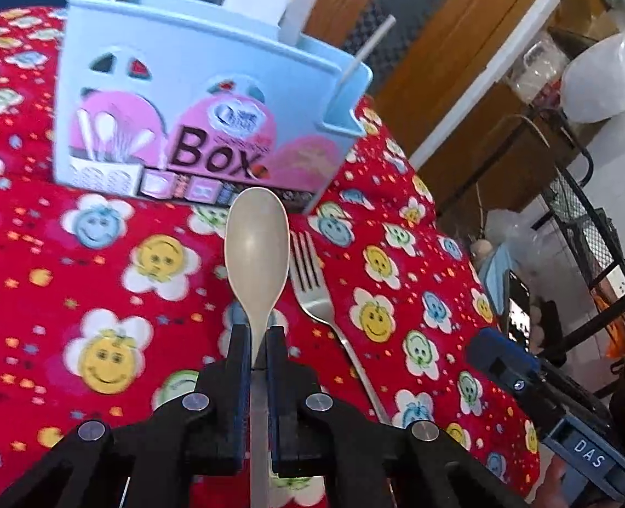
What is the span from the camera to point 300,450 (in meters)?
0.069

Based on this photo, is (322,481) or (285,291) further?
(285,291)

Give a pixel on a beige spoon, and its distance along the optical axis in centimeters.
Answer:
(258, 251), 13.9 centimeters

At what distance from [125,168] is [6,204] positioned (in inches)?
2.90

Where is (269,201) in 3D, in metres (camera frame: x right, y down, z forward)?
(-0.019, -0.023, 0.149)

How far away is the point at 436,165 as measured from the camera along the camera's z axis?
1.408 metres

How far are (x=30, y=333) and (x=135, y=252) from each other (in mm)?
68

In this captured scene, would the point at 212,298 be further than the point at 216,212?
No

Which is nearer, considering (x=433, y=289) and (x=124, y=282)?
(x=124, y=282)

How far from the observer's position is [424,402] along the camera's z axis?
0.198m

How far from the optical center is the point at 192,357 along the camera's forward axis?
14.4 centimetres

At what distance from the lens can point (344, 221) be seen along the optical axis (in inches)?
10.38

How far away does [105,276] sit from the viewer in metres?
0.140

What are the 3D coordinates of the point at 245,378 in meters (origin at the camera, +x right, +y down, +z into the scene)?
(-0.018, 0.035, 0.090)

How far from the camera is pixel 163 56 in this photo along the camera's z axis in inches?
4.87

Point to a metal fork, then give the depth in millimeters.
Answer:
(315, 284), 207 millimeters

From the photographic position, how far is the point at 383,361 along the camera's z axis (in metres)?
0.203

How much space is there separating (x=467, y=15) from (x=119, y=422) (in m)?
1.645

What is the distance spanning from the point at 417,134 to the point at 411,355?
4.955 feet

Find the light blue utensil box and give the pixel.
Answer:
(181, 114)
